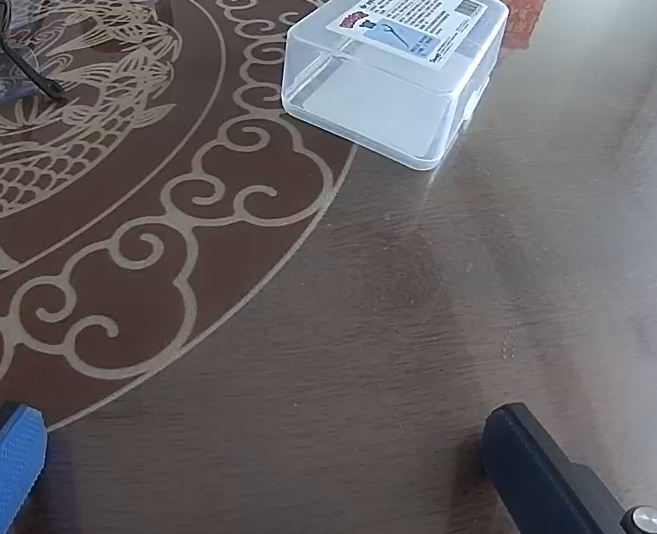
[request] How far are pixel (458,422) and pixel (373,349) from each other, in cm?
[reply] About 2.9 cm, straight-line.
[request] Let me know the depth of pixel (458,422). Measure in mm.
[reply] Estimated at 122 mm.
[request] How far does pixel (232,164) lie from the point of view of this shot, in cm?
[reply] Depth: 16.4 cm.
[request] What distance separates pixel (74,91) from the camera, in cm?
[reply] 18.1 cm from the camera.
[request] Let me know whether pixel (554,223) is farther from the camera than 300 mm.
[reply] no
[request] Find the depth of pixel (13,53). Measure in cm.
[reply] The camera is 17.3 cm from pixel (13,53).
